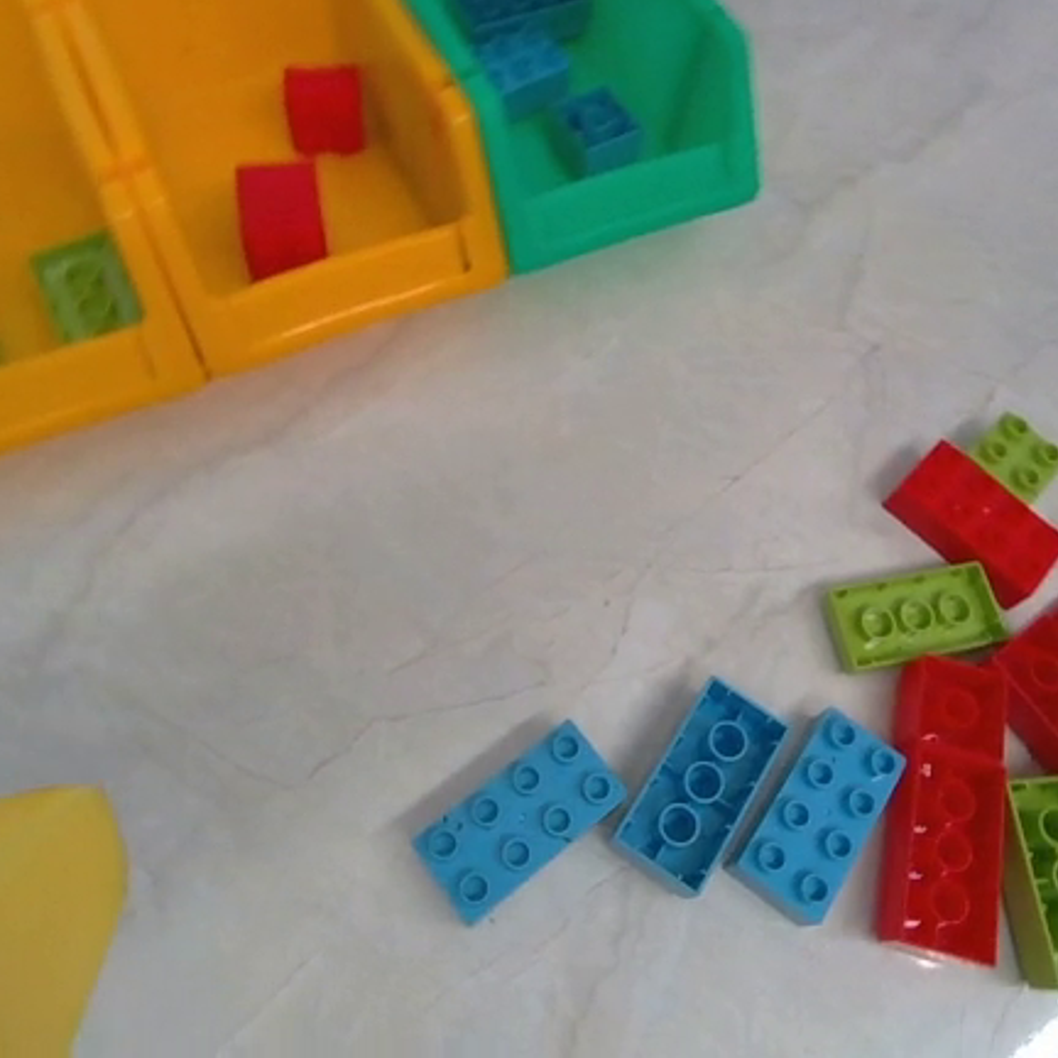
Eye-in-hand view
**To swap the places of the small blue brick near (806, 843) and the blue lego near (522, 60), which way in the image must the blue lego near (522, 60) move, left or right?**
Right

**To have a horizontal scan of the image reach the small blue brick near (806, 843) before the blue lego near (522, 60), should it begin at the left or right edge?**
Right

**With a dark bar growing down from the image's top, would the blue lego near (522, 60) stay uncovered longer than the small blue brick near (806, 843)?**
No

